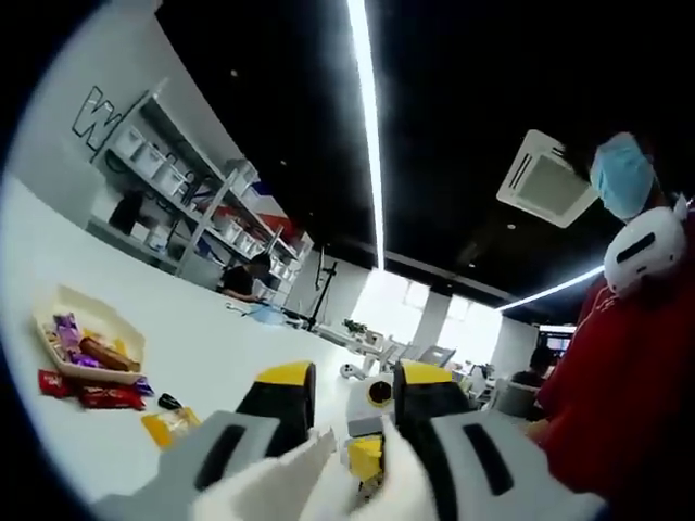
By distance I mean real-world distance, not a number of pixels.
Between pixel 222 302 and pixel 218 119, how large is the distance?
2.77 meters

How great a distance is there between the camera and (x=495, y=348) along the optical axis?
4762 mm

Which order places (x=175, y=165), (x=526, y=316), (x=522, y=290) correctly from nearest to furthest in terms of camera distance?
(x=175, y=165) < (x=522, y=290) < (x=526, y=316)

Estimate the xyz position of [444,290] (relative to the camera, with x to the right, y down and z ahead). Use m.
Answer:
(2.411, 0.746, 5.573)

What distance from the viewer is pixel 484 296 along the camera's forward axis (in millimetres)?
4998

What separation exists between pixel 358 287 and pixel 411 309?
4.792 feet

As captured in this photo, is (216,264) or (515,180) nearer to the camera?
(515,180)

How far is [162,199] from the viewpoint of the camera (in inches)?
67.47

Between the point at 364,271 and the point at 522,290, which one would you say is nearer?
the point at 522,290

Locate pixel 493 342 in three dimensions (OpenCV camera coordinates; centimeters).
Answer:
(367.5, 209.5, 484.1)

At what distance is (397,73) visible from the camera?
138.1 centimetres

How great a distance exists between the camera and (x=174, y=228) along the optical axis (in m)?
2.24

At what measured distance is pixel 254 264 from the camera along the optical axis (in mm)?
2239

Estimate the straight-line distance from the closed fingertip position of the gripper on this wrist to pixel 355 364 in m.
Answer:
1.19

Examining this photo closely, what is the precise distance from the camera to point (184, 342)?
377 mm

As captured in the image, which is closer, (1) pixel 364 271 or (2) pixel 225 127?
(2) pixel 225 127

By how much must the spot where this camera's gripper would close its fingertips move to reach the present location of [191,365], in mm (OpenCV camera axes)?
(-287, 137, 184)

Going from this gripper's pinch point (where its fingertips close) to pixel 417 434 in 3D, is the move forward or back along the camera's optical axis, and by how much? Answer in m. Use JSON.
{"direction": "back", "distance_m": 0.070}

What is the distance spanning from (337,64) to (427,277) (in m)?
5.01

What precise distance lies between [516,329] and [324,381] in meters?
6.39

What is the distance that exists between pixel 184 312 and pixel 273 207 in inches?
155.79

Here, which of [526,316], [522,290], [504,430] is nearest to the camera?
[504,430]

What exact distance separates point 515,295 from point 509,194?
12.322ft

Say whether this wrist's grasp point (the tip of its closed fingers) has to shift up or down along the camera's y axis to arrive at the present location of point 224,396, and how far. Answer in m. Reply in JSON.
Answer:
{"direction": "down", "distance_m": 0.165}

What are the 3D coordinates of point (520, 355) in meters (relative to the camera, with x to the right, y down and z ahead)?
(4.539, 2.522, 4.520)

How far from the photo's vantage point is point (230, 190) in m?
2.41

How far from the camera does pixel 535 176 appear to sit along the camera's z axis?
1380 mm
